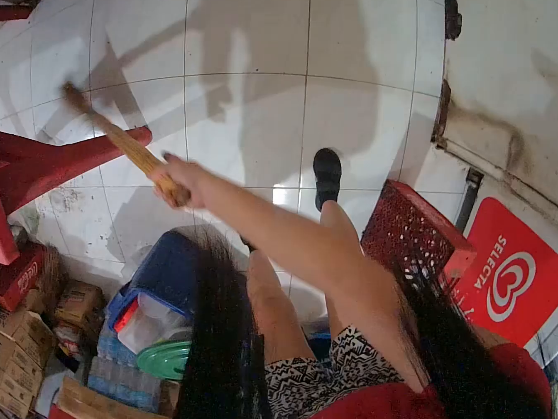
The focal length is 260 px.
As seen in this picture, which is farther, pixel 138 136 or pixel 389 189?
pixel 389 189

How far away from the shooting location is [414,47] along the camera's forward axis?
0.690 meters

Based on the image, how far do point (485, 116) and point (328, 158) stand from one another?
23.40 inches

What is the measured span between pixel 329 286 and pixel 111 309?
91.6cm

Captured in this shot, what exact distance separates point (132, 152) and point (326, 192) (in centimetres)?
68.0

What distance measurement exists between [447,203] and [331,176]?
0.762 m

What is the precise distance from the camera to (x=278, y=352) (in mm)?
451

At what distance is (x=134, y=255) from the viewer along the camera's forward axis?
101.9cm

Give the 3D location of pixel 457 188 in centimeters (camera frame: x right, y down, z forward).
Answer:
(81.2, -8.8, 95.6)

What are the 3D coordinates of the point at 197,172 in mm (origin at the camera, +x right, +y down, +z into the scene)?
(-103, -47, 309)

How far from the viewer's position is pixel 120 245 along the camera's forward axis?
1010 millimetres

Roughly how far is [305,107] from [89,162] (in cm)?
67.4

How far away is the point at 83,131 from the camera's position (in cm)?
69.8

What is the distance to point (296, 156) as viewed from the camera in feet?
2.869

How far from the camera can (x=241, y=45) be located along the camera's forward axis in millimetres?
688

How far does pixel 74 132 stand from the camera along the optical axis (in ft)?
2.411

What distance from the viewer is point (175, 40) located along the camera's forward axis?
656 mm

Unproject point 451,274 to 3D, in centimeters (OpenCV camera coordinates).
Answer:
(48.0, 18.4, 57.6)

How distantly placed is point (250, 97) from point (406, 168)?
2.181 feet
